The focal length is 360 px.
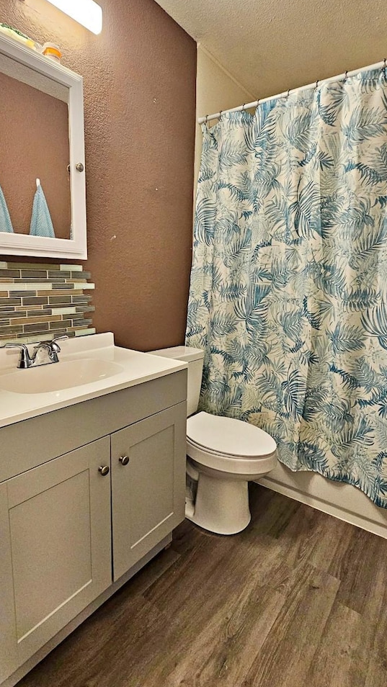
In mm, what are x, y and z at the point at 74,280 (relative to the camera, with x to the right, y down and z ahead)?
(-485, -261, 1468)

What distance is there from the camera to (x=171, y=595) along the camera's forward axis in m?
1.38

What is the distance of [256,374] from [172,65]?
5.40 feet

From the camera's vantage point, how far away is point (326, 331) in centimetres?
170

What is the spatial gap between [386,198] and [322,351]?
0.72m

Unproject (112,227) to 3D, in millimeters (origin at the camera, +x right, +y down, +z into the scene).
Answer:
(-363, -523, 1586)

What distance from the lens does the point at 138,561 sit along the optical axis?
55.0 inches

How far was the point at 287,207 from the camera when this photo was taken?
1687mm

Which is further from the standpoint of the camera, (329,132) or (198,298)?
(198,298)

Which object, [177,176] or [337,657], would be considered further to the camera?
[177,176]

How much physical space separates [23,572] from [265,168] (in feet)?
6.08

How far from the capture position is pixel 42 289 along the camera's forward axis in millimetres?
1365

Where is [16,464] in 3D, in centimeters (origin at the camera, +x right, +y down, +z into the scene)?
(-44, 30, 92)

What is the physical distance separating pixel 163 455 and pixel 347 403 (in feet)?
2.88

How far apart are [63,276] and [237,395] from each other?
1.13m

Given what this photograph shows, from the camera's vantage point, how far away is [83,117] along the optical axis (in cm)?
138

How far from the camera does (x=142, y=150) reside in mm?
1668

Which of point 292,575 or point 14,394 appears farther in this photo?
point 292,575

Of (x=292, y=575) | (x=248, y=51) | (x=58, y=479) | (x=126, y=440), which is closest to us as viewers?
(x=58, y=479)

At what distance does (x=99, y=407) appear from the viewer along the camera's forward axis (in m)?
1.11

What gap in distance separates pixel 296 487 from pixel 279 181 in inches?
62.7

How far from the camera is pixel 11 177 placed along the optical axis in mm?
1210

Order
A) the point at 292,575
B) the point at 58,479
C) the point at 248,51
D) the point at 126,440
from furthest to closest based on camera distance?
the point at 248,51, the point at 292,575, the point at 126,440, the point at 58,479
